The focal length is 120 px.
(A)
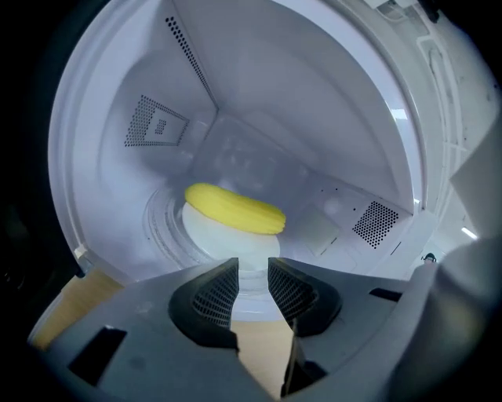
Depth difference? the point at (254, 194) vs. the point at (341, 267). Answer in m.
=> Around 0.150 metres
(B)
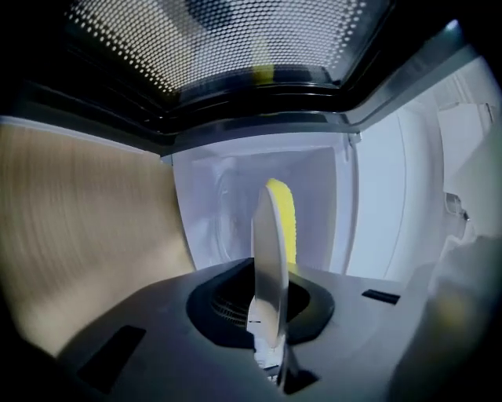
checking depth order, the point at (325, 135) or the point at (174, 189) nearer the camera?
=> The point at (325, 135)
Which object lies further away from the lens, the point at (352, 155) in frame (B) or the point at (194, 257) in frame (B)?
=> The point at (194, 257) in frame (B)
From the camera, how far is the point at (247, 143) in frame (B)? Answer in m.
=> Around 0.120 metres
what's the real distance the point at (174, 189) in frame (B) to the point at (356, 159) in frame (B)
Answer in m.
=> Around 0.227 metres
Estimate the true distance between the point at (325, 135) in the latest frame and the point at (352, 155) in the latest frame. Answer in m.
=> Around 0.040 metres
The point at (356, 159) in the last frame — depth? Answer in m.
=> Around 0.104 metres
